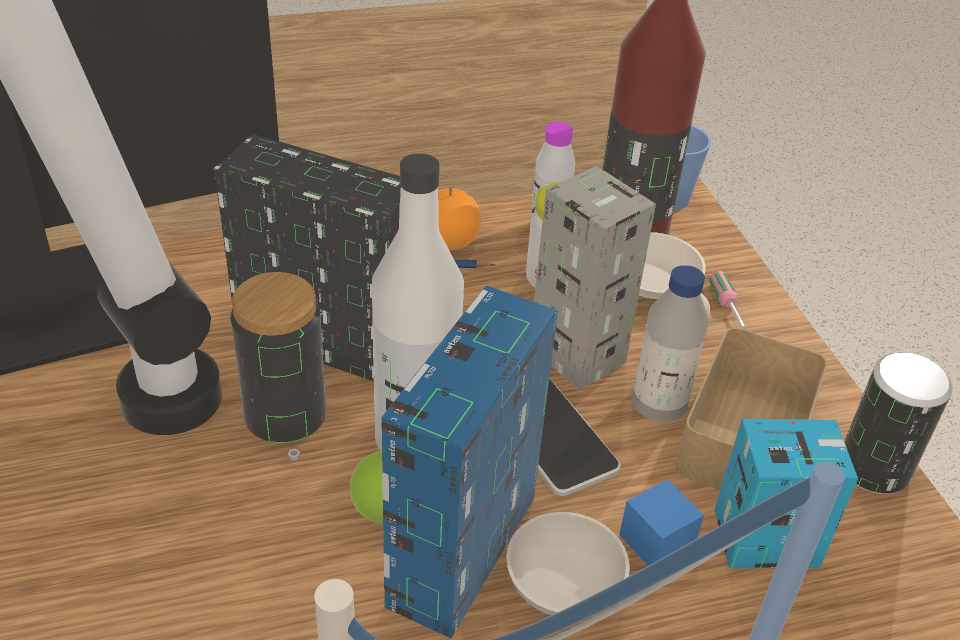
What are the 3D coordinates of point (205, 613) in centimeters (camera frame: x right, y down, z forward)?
(-21.8, 23.4, 86.5)

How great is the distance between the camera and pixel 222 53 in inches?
40.45

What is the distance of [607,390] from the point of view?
1076 millimetres

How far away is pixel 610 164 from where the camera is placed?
1.200m

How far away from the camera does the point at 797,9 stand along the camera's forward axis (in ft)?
12.905

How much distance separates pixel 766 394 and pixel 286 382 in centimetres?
47.2

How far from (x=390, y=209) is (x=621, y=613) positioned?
1.280 feet

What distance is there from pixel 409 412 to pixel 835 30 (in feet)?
11.546

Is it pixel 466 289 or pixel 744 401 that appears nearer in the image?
pixel 744 401

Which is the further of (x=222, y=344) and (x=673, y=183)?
(x=673, y=183)

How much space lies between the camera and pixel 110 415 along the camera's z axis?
101.9 cm

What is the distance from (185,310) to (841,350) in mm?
1966

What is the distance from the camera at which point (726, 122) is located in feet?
10.868

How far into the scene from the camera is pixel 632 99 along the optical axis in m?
1.131

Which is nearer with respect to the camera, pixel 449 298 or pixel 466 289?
pixel 449 298

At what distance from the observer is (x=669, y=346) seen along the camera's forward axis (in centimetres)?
98.5

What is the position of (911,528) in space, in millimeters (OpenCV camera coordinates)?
(383, 185, 964)
